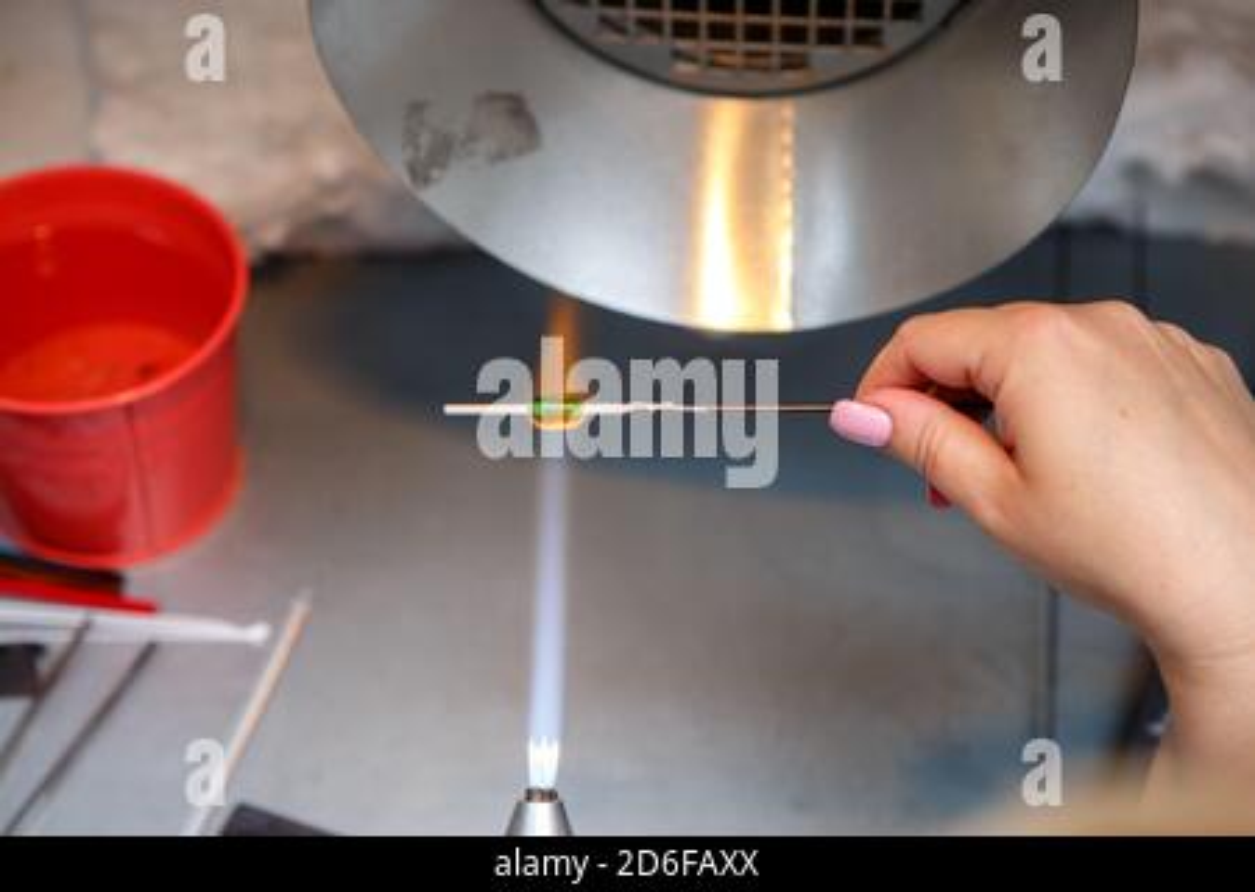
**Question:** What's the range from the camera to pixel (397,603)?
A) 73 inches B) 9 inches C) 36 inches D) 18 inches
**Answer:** C) 36 inches

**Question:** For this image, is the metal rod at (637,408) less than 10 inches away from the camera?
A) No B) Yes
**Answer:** A) No

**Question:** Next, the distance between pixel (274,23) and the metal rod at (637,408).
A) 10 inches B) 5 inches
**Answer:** A) 10 inches

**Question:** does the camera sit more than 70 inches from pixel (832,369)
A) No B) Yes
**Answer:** A) No

